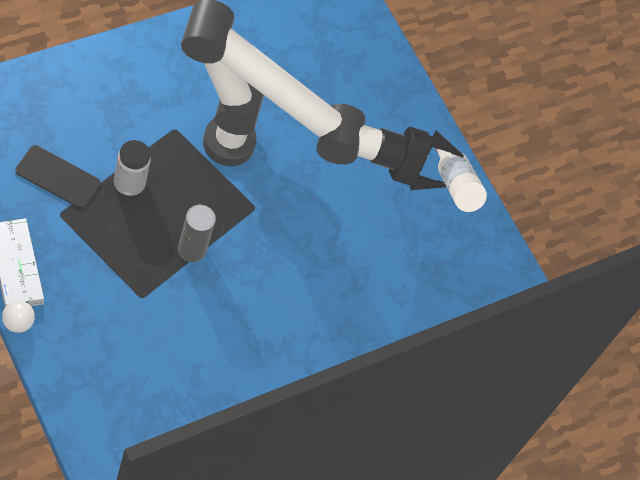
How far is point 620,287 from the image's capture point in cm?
283.6

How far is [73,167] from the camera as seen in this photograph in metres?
3.177

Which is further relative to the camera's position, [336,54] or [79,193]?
[336,54]

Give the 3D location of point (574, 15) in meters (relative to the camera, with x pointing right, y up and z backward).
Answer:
(0.684, 0.604, -4.545)

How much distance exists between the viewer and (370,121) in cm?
336.6

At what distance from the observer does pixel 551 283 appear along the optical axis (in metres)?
2.671

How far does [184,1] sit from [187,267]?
4.456 ft

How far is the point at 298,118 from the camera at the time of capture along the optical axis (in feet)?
10.044

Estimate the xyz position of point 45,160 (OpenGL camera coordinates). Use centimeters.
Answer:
(-51.5, 14.9, -317.3)

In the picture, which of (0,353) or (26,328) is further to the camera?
(0,353)

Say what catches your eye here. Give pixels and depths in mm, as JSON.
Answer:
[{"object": "bottle", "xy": [461, 181], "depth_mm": 3083}, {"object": "jar", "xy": [132, 168], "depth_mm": 3091}]

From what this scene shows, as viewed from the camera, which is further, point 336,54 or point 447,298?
point 336,54

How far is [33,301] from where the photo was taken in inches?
119.02

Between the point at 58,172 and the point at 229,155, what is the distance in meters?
0.325

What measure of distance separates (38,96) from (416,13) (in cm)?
147.4

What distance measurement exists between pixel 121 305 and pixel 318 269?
0.381 metres

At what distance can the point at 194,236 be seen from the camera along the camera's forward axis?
305.1 centimetres

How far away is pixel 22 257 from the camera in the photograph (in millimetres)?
3053
